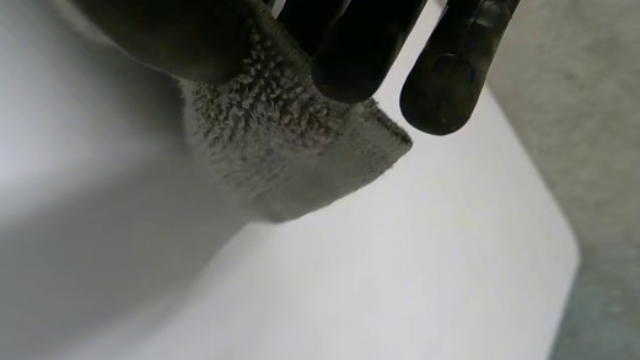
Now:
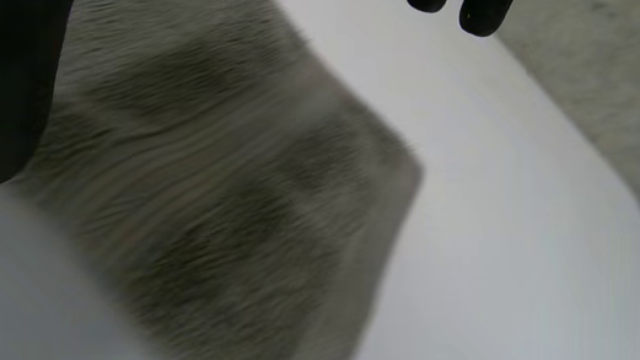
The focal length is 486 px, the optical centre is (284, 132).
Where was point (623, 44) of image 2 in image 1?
[586, 112]
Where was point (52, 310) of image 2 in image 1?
[136, 194]
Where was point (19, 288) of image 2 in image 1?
[123, 179]
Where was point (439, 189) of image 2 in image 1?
[385, 189]
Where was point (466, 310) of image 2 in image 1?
[378, 268]
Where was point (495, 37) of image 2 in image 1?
[485, 85]
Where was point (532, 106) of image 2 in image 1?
[499, 147]
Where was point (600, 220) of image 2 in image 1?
[527, 247]
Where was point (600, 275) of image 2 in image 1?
[507, 284]
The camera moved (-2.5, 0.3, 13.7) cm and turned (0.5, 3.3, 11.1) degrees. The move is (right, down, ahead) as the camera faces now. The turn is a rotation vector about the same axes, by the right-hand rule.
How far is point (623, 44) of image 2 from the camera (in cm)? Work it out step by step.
In image 1: (586, 112)
Lens distortion: small
With the camera's turn undone = (586, 112) rotated by (-0.5, -3.3, -11.1) degrees = (540, 64)
Disparity in x = 540 - 623 = -83 px
Pixels from centre = 540 - 284 = 256 px
Depth = (focal length * move right - pixels from centre * move ahead) / disparity = (486 * (-2.5) - 256 * 13.7) / (-83) = (-1215 - 3507.2) / (-83) = -4722.2 / (-83) = 56.9 cm
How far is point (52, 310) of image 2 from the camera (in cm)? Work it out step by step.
In image 1: (136, 194)
Lens distortion: small
With the camera's turn undone = (136, 194) rotated by (-0.5, -3.3, -11.1) degrees = (120, 230)
Disparity in y = 230 - 310 = -80 px
Pixels from centre = 230 - 132 = 98 px
Depth = (focal length * move down - pixels from centre * move ahead) / disparity = (486 * 0.3 - 98 * 13.7) / (-80) = (145.8 - 1342.6) / (-80) = -1196.8 / (-80) = 15.0 cm
